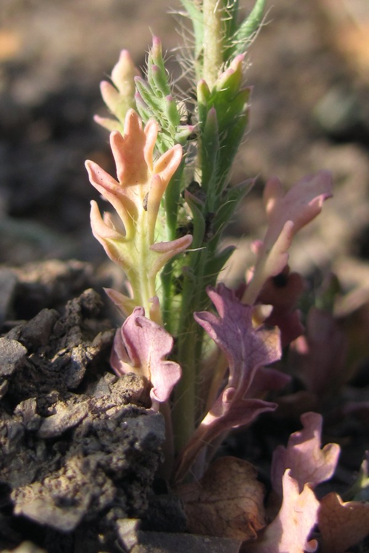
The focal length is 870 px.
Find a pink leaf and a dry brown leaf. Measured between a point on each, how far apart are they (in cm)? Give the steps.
Pink leaf: at (146, 354), depth ≈ 11.4 cm
Dry brown leaf: at (225, 501), depth ≈ 11.7 cm
Offset in the image plane ≈ 2.3 cm
Depth offset = 11.7 - 11.4 = 0.3 cm
Distance = √(offset in the image plane² + depth offset²) = √(2.3² + 0.3²) = 2.3 cm
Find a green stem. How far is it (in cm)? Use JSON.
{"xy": [189, 352], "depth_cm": 12.4}
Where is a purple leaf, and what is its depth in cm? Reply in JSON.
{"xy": [239, 365], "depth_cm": 11.7}
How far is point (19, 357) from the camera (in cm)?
11.4
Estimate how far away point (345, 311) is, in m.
0.159
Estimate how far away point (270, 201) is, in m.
0.131
